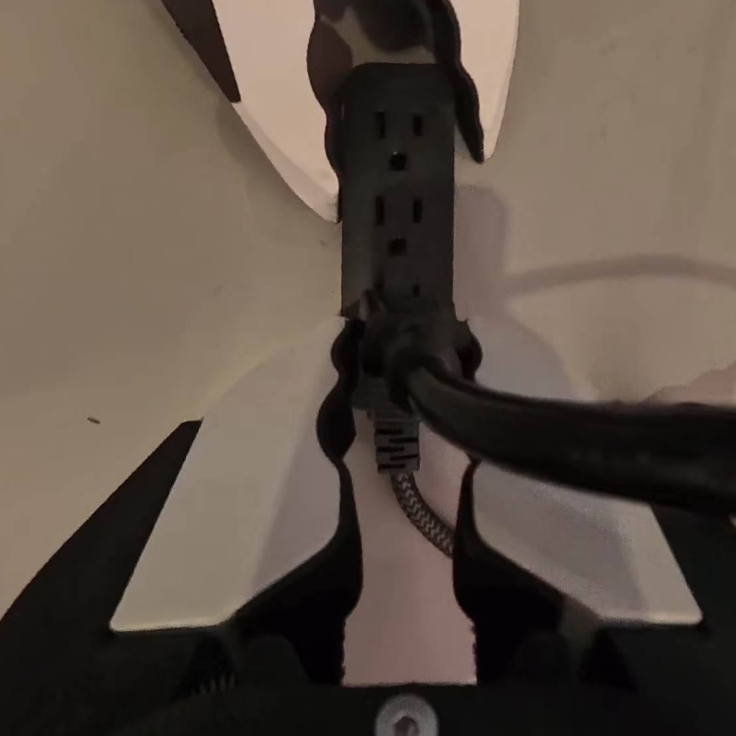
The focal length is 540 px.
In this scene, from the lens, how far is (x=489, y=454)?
0.064m

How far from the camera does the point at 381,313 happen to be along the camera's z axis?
12.8 cm

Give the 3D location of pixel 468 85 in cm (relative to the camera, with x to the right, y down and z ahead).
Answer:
(3.3, -9.2, 17.0)

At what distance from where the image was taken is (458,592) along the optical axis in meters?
0.079

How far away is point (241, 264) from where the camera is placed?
0.678ft

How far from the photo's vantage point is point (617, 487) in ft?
0.164

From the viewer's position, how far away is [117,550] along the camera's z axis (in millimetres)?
76

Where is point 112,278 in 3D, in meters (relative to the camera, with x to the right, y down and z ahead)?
(-0.093, -0.033, 0.207)

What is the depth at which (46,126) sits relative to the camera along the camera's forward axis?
20.6 cm

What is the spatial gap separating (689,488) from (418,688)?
32mm

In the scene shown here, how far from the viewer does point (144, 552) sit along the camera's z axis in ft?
0.247

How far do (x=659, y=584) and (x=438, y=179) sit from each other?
14.9 cm

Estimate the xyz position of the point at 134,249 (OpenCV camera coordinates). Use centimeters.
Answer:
(-8.5, -4.4, 20.7)

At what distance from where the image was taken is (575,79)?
0.665 ft
